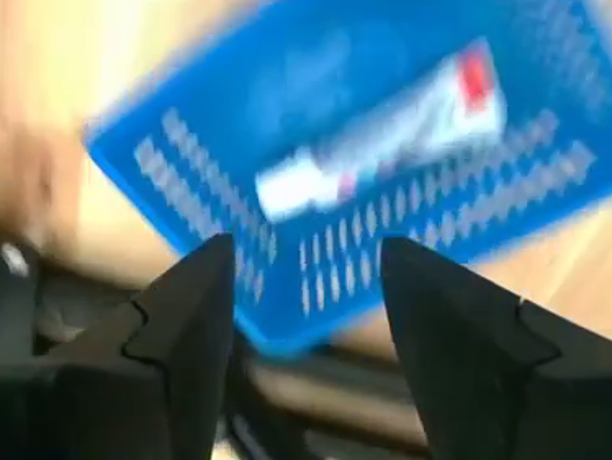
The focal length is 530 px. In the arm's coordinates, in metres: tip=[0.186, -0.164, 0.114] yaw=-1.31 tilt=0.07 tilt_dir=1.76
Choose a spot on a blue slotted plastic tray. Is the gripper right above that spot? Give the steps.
Blue slotted plastic tray: pixel (308, 76)
Going straight down, the gripper lands at: (307, 120)
Error right in the picture ~ 0.000 m
Error up in the picture ~ 0.019 m
Picture right, in the arm's axes = (cos(yaw), sin(yaw)) = (cos(-1.31), sin(-1.31)) = (0.258, -0.966)
Picture up, in the arm's axes = (-sin(yaw), cos(yaw)) = (0.966, 0.258)
Move = error right * picture right + error up * picture up = 0.000 * (0.258, -0.966) + 0.019 * (0.966, 0.258) = (0.018, 0.005) m
Target = tip + move = (0.186, -0.164) + (0.018, 0.005) = (0.204, -0.159) m
Length of the move = sqrt(0.018**2 + 0.005**2) = 0.019 m
Lined up (within 0.02 m)? 0.019 < 0.02, so yes
